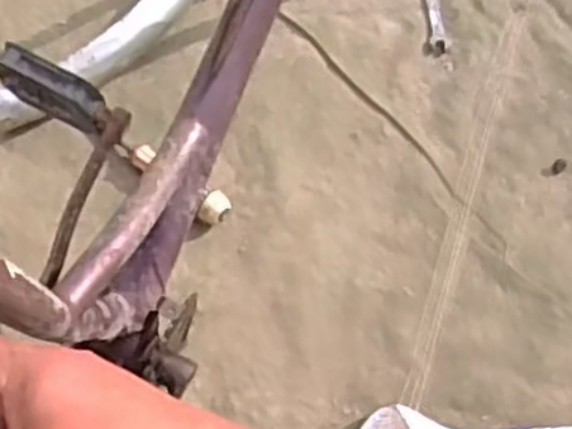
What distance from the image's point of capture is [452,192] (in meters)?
0.88

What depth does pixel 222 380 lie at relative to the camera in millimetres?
801

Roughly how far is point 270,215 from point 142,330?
8.75 inches

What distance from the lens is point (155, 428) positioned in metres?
0.31

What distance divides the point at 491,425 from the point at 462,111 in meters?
0.32

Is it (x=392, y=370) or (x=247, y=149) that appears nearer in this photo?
(x=392, y=370)

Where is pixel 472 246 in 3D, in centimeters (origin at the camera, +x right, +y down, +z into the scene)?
(17.5, 3.1, 85.3)

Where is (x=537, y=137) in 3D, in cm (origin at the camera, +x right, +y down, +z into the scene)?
(24.6, -7.4, 90.5)

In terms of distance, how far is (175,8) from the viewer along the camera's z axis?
937 millimetres

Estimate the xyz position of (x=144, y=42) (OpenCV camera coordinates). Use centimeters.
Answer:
(-14.0, -16.8, 91.8)

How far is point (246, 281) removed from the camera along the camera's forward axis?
84.2cm

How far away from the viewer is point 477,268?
2.763ft

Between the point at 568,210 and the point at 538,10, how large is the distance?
233 millimetres

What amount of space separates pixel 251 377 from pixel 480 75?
39.1 cm

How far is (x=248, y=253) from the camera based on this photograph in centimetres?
85.4

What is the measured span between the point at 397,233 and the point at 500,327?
0.423 ft

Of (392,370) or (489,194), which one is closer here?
(392,370)

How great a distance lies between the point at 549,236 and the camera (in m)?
0.86

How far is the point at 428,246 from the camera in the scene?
0.85 meters

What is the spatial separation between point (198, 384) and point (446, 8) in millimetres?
474
